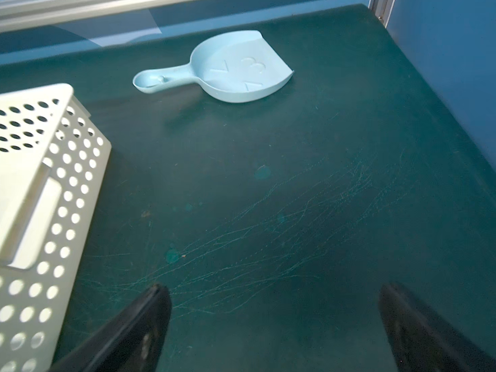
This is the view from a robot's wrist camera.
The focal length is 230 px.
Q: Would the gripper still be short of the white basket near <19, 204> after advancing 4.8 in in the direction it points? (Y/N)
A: N
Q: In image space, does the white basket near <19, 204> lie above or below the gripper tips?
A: above
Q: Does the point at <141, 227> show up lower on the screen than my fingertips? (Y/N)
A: N
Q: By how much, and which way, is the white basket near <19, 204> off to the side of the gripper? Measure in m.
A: left by 0.183
